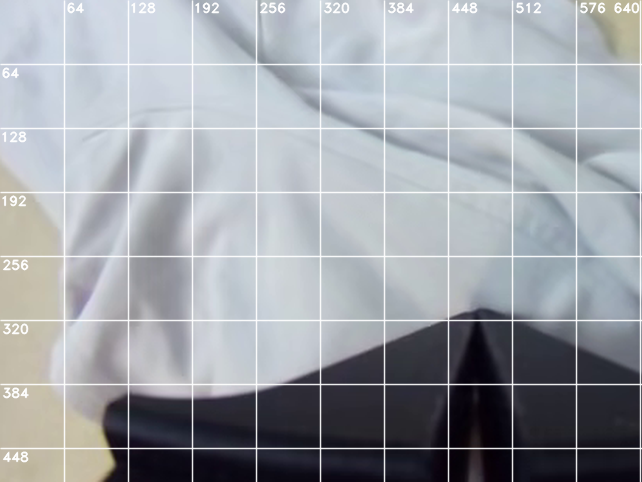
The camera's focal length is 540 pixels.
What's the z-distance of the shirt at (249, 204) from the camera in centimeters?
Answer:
14cm.
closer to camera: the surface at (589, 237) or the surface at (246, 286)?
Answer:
The surface at (589, 237).
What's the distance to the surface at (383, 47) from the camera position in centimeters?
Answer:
14cm.
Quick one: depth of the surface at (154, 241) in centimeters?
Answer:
15cm.
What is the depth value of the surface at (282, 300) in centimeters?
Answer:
13cm.
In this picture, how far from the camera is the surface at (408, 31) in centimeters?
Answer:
13cm.
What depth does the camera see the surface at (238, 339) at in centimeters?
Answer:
14cm.
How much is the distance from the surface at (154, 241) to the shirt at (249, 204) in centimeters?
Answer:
3cm.
